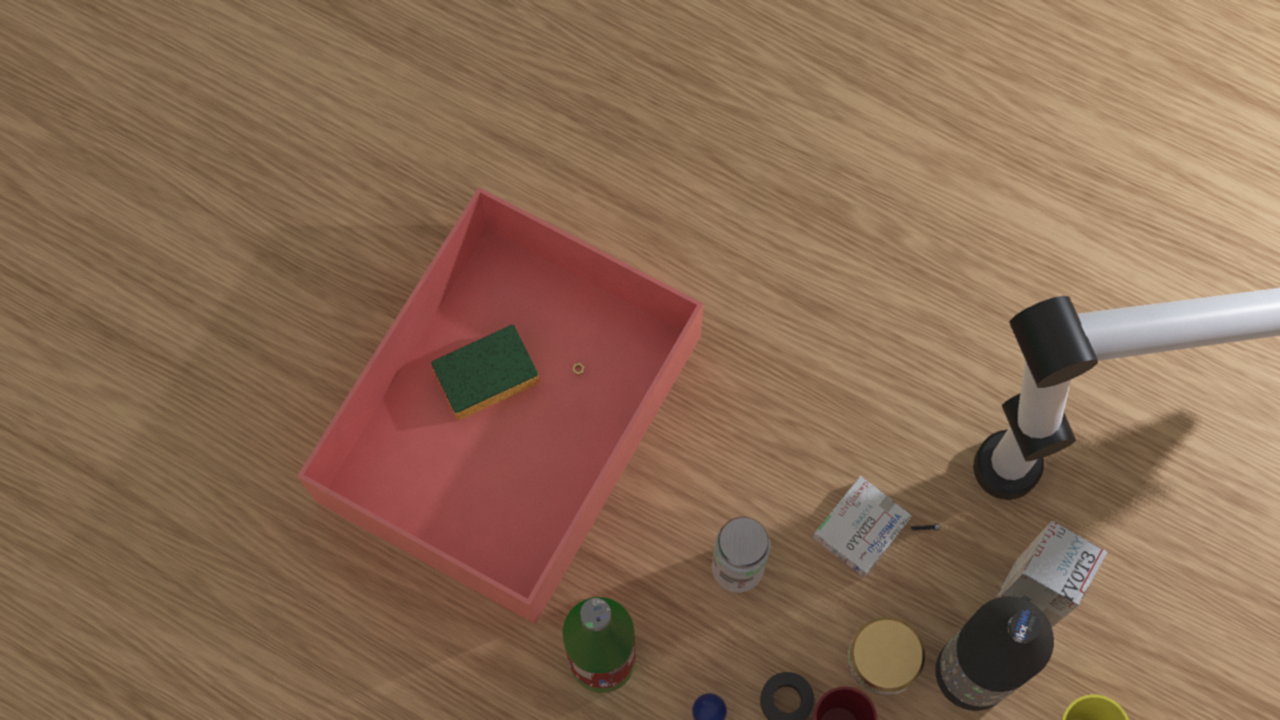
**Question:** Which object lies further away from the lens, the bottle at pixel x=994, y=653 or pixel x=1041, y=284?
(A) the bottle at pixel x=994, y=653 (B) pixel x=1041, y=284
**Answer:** (B)

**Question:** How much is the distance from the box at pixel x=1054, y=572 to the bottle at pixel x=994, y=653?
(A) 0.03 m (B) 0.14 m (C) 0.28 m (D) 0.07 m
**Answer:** (B)

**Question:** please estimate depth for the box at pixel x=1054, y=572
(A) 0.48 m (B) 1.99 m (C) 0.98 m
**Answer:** (B)

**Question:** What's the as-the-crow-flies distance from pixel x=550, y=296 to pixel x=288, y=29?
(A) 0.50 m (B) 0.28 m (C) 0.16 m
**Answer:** (A)

